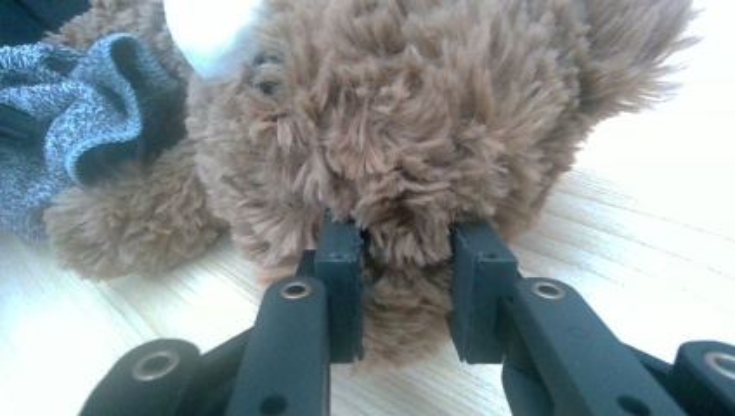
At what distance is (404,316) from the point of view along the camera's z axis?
8.9 cm

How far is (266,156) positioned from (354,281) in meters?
0.04

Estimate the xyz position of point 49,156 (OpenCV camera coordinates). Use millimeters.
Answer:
(-132, -21, 155)

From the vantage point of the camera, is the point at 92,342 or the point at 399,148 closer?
the point at 399,148

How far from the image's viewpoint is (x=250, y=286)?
0.17 meters

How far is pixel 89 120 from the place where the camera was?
0.503ft

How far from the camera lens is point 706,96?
0.16m

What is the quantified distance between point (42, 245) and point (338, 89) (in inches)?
9.62

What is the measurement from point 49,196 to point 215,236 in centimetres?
7.4

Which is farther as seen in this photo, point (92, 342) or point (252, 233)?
point (92, 342)

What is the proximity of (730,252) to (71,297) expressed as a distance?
29.0 cm

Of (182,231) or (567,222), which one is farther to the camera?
(182,231)

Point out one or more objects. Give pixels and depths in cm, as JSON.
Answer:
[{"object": "bear", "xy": [408, 148], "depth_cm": 8.2}]

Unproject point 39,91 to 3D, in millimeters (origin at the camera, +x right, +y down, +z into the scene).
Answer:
(-140, -50, 160)

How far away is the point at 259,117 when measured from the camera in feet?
0.29

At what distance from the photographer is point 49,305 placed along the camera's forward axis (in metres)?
0.20

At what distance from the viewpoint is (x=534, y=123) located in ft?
0.27

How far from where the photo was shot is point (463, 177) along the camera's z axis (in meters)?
0.08
